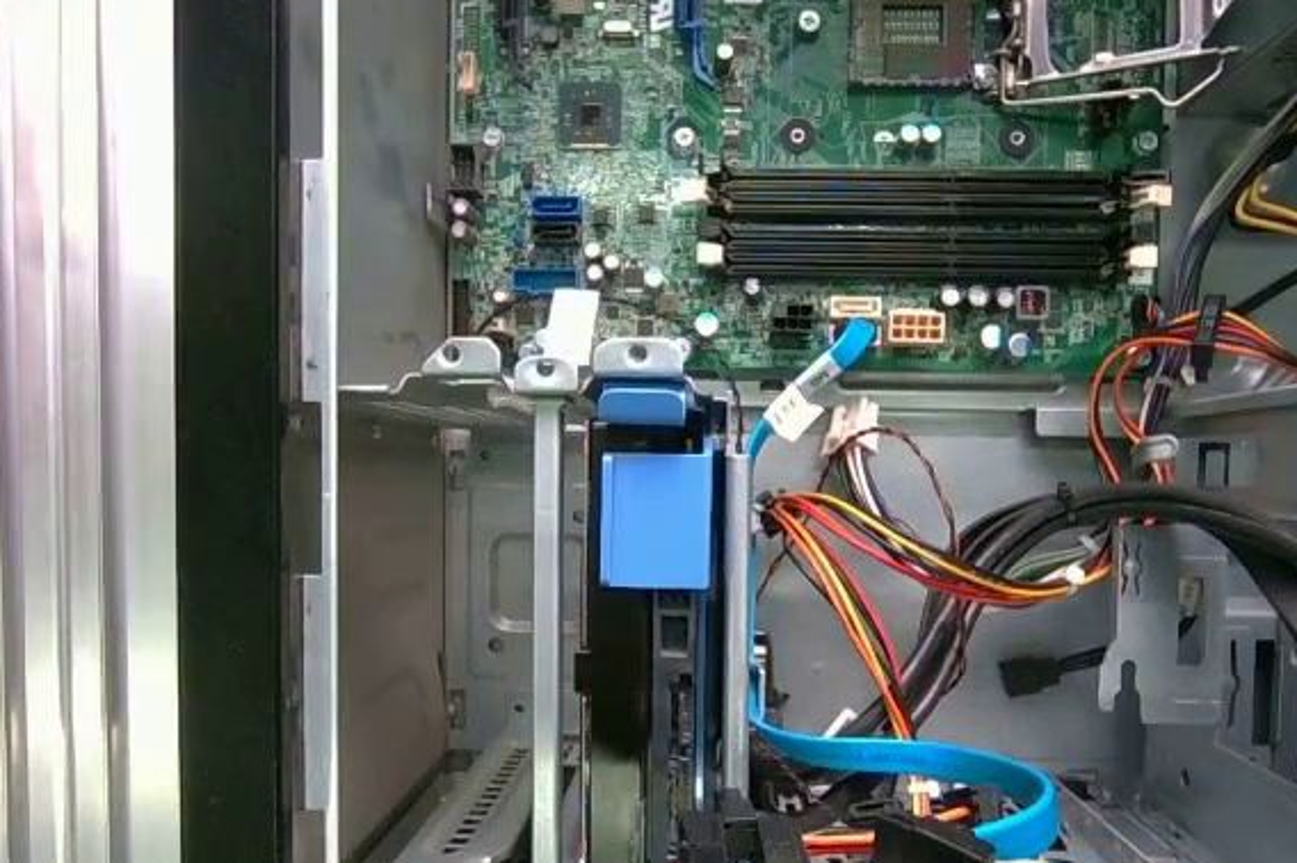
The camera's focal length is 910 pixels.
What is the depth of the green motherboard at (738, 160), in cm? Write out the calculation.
Physical size ~ 24.2 cm
Edges: (453, 160), (1161, 160)
Size in the image = 1161 - 453 = 708 px
Distance from the camera = focal length * physical size / size in the image = 910 * 24.2 / 708 = 31.1 cm
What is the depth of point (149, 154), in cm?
33.5
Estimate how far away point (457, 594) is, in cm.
33.3
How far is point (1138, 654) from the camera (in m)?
0.27
